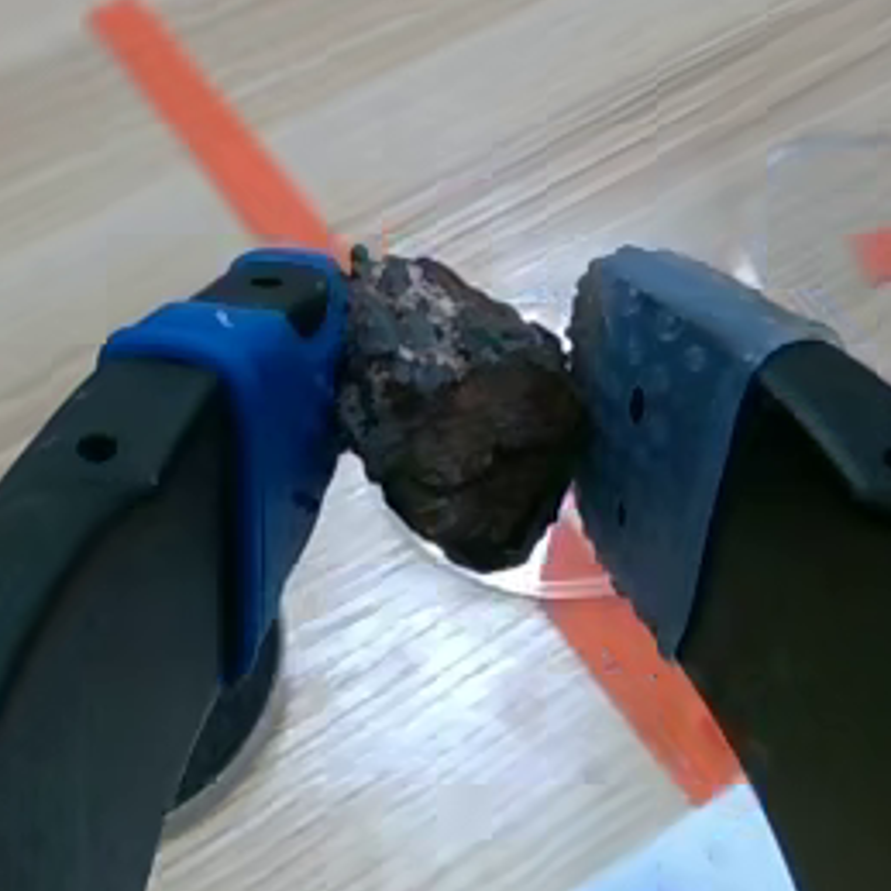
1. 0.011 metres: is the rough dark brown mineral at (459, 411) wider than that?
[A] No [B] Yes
B
